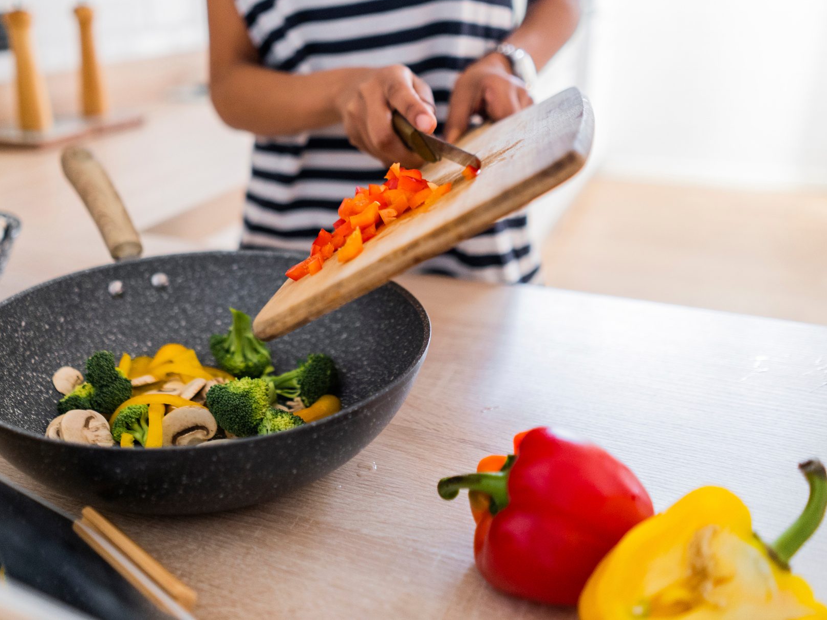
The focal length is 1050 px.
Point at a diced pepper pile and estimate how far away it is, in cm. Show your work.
Location: (371, 216)
Endpoints: (284, 273), (469, 166)
Apparent size = √((469 - 284)² + (273 - 166)²) = 214 px
True size ≈ 13.4 cm
Depth = focal length × true size / apparent size = 1050 × 13.4 / 214 = 65.7 cm
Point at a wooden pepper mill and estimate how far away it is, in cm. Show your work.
Location: (27, 74)
Endpoints: (15, 10), (40, 132)
Apparent size = √((40 - 15)² + (132 - 10)²) = 125 px
True size ≈ 18.6 cm
Depth = focal length × true size / apparent size = 1050 × 18.6 / 125 = 156.2 cm
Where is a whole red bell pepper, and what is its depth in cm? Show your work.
Location: (547, 514)
Endpoints: (473, 543), (637, 480)
Apparent size = √((637 - 473)² + (543 - 480)²) = 176 px
True size ≈ 8.9 cm
Depth = focal length × true size / apparent size = 1050 × 8.9 / 176 = 53.1 cm
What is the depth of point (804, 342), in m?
0.78
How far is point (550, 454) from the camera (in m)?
0.54
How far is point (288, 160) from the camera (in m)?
1.07
